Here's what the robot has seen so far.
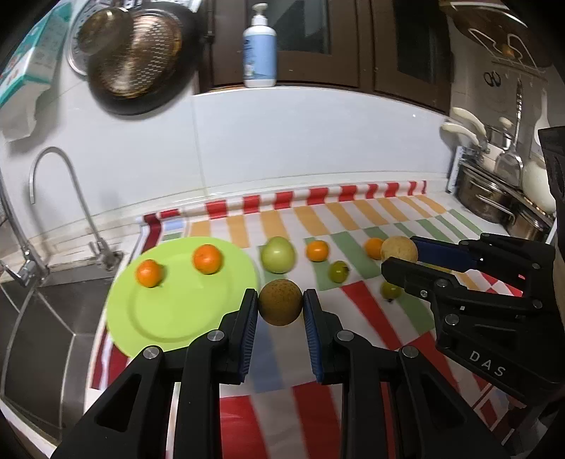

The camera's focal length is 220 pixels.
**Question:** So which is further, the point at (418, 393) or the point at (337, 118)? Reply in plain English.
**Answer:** The point at (337, 118), by depth.

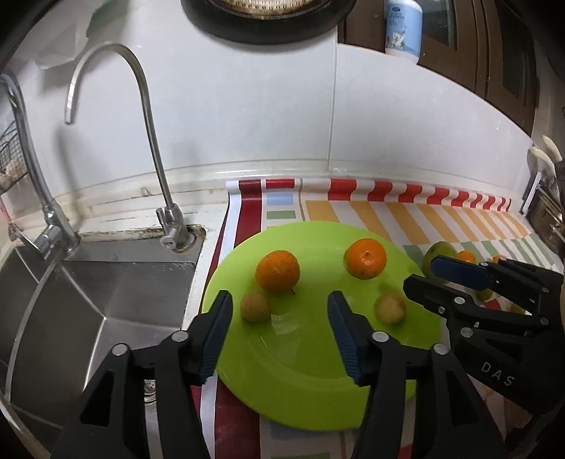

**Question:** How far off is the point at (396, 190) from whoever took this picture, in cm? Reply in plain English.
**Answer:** Looks like 32.1cm.

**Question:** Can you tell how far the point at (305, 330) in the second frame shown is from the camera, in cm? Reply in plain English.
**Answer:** About 17.3cm from the camera.

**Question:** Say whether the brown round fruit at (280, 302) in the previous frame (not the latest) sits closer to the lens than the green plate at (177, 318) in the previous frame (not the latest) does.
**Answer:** yes

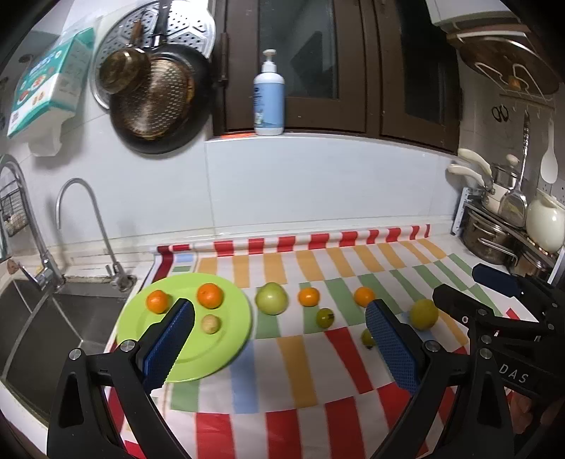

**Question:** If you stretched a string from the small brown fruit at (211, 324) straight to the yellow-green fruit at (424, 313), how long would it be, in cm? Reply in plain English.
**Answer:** I get 31.1cm.

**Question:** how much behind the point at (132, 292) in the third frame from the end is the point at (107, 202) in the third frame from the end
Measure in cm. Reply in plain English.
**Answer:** Just about 10.2cm.

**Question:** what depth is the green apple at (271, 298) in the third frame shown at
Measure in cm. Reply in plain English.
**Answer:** I'd say 30.6cm.

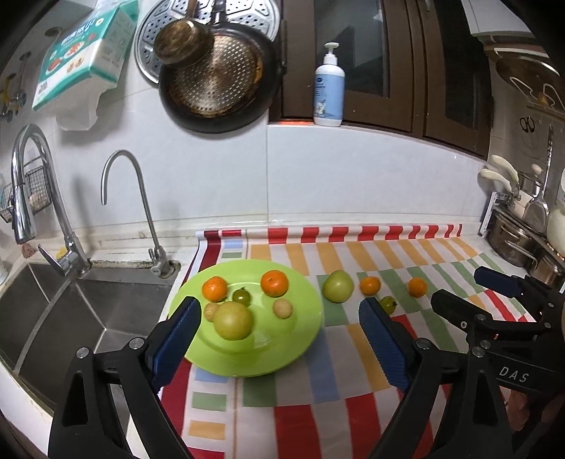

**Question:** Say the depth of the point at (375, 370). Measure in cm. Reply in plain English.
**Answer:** 21.6cm or so.

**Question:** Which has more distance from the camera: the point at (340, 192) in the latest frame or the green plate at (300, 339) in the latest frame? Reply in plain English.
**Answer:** The farther one is the point at (340, 192) in the latest frame.

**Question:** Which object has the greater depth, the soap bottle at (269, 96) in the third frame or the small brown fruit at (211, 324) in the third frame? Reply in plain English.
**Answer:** The farther one is the soap bottle.

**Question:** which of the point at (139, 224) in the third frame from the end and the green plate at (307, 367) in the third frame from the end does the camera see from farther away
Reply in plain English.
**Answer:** That's the point at (139, 224) in the third frame from the end.

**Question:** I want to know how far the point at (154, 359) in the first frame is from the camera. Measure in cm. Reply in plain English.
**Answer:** Maybe 6.0cm.

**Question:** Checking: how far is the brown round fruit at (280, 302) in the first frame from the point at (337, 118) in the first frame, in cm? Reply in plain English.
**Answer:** Approximately 40.7cm.

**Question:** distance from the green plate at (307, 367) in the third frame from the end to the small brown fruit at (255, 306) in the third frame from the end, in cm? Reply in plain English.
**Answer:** Around 6.5cm, point to point.

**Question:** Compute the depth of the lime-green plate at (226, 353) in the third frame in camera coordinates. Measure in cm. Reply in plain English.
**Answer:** About 24.2cm.

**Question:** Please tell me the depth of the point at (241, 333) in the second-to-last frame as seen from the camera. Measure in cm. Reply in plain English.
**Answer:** Looks like 27.0cm.

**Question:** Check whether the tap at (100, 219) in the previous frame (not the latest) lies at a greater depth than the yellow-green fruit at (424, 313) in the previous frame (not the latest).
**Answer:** yes

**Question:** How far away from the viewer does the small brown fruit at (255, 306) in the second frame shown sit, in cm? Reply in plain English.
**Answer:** The depth is 17.0cm.

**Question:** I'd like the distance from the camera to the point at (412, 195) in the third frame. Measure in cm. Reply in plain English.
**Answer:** Somewhere near 49.1cm.

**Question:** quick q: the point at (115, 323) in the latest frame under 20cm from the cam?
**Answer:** no

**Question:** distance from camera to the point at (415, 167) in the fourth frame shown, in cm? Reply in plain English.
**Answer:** Its depth is about 42.1cm.

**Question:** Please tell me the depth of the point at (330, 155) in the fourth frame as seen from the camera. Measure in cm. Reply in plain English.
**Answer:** It's 40.3cm away.

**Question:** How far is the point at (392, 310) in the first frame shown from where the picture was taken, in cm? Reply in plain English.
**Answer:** 23.8cm.

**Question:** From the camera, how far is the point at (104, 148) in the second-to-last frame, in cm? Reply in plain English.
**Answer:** I'd estimate 32.3cm.

